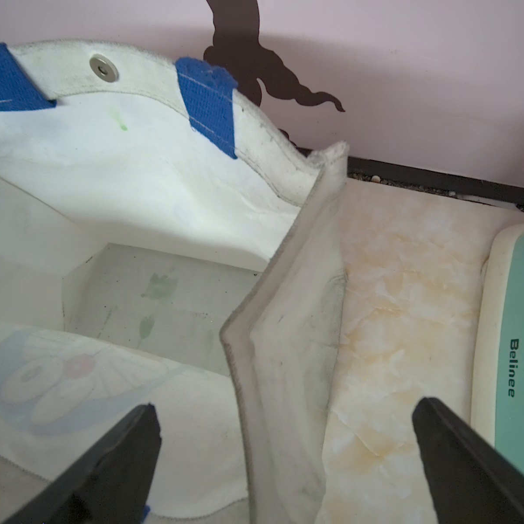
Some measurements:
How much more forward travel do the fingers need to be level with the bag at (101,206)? 21.0 cm
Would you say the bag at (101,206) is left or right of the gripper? left
